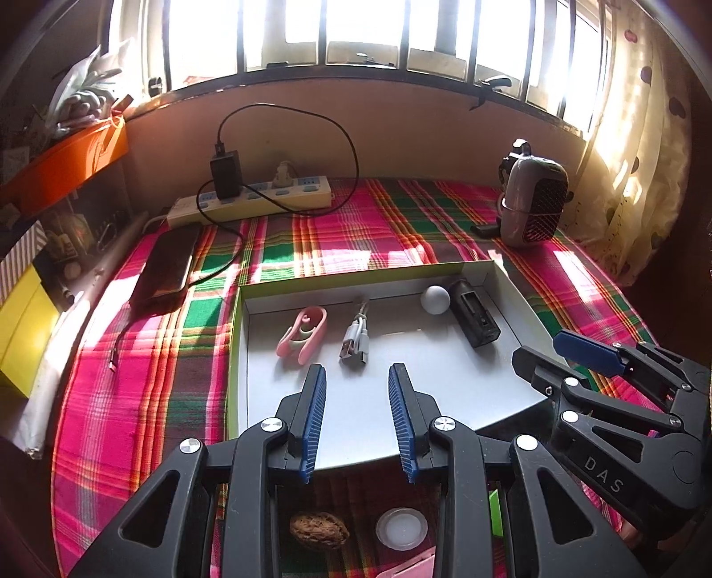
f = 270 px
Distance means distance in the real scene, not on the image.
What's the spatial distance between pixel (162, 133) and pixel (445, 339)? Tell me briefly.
Just about 54.9 cm.
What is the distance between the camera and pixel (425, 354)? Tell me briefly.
Looks like 21.2 cm.
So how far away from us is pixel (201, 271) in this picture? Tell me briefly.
I'd say 27.6 cm.
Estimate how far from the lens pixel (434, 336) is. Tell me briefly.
Its depth is about 22.5 cm.
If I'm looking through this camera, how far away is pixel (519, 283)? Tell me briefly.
28.3 cm from the camera.
